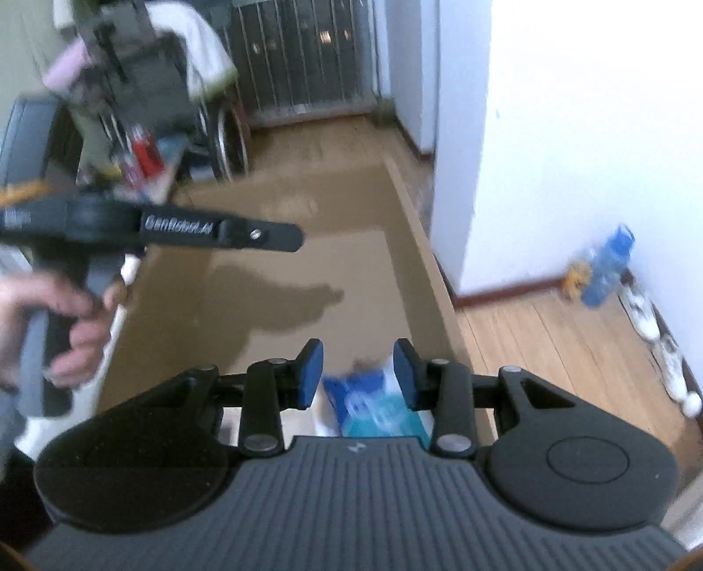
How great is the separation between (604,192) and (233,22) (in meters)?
2.260

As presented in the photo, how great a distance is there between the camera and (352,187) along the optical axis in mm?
421

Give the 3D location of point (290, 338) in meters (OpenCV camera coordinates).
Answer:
(-0.074, 0.076, 0.351)

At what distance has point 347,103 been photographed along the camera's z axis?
2159 mm

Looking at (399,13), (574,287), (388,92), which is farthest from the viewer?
(388,92)

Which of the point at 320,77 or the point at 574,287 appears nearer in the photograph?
the point at 574,287

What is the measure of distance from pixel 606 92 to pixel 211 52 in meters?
1.305

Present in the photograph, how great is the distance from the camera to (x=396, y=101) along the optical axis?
6.554 feet

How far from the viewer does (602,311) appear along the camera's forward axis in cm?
91.6

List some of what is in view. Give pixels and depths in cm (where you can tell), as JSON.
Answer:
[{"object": "floor", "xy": [549, 334], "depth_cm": 89.1}, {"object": "packet", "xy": [374, 404]}, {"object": "cardboard box", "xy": [409, 213], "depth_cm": 30.8}, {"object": "bottle", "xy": [609, 268], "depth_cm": 84.9}, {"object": "wall", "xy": [593, 132], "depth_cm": 59.4}]

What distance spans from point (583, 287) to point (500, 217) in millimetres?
499

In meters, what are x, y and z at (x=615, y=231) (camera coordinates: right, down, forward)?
(0.888, -0.132, 0.849)

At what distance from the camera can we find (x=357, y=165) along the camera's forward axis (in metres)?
0.402

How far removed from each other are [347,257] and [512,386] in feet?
1.173

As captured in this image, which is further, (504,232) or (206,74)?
(206,74)

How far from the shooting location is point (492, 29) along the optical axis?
0.451 m

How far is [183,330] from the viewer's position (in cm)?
33.4

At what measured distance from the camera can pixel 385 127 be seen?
213.3 centimetres
